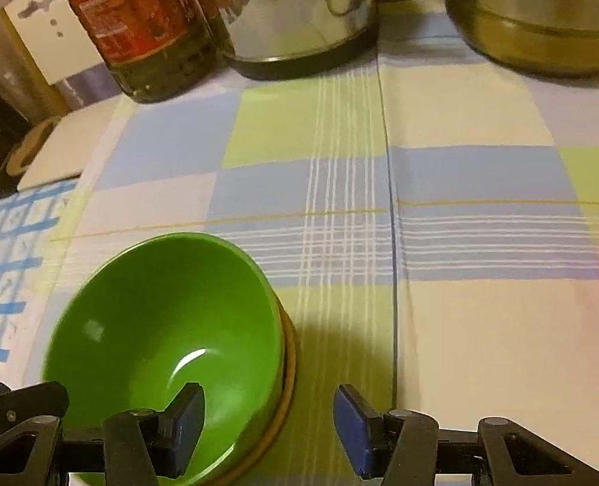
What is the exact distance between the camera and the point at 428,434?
8.3 cm

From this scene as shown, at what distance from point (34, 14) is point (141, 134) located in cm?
109.8

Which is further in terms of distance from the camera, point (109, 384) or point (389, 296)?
point (389, 296)

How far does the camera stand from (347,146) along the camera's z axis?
43.4 cm

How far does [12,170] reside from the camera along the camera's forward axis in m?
1.708

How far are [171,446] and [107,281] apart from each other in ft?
0.618

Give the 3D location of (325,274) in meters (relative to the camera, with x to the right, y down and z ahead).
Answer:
(0.021, 0.025, 0.350)

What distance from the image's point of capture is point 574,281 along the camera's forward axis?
287 mm

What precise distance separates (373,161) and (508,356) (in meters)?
0.221

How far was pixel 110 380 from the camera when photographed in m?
0.253

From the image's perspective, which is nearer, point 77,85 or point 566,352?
point 566,352

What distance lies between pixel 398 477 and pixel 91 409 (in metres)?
0.222

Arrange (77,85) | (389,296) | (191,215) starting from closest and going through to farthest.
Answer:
(389,296) → (191,215) → (77,85)

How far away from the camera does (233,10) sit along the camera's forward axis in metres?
0.480

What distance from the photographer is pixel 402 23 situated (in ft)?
1.808

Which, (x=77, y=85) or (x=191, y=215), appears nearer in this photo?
(x=191, y=215)

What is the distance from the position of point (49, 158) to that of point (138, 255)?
4.189 ft

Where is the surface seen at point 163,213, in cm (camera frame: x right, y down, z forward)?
(-14.1, -3.2, 44.4)

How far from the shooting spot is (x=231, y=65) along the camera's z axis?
55.8cm

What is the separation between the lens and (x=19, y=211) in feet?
3.438

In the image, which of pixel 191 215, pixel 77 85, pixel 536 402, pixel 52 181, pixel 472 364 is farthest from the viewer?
pixel 77 85

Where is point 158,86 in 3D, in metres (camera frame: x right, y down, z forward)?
(-0.191, -0.222, 0.564)

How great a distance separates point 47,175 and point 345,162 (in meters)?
1.132
